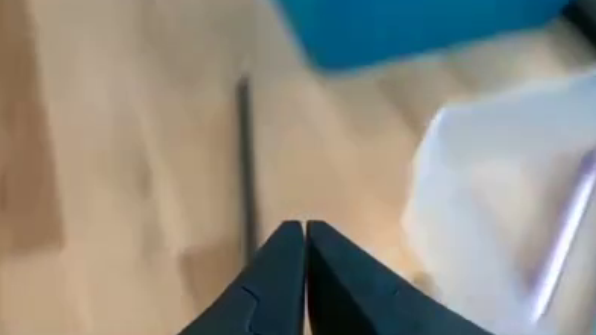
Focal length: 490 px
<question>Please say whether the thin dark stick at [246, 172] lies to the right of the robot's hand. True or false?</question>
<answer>False.</answer>
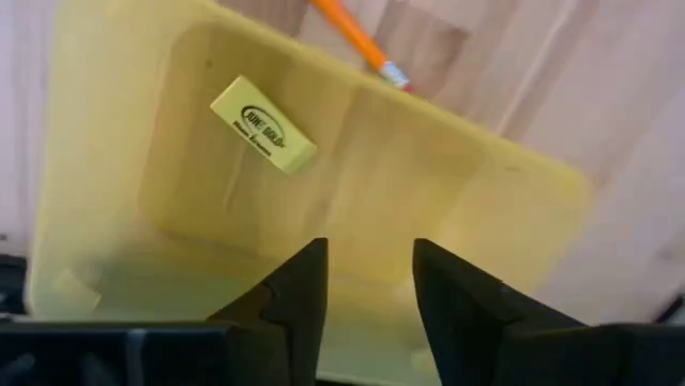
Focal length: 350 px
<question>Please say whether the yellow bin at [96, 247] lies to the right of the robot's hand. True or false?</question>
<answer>False.</answer>
